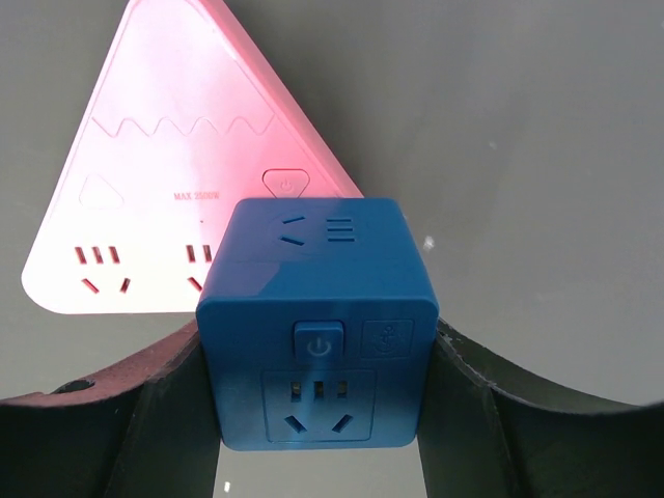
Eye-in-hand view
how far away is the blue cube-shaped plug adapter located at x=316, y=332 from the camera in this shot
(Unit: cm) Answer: Roughly 9.7 cm.
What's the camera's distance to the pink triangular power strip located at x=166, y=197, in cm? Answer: Roughly 14.4 cm.
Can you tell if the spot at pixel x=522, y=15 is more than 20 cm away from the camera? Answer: No.
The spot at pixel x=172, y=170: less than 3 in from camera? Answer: No.
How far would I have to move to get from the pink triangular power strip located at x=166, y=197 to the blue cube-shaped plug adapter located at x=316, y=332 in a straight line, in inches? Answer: Roughly 3.2 in.
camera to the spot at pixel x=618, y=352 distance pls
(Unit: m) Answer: Roughly 0.218 m.
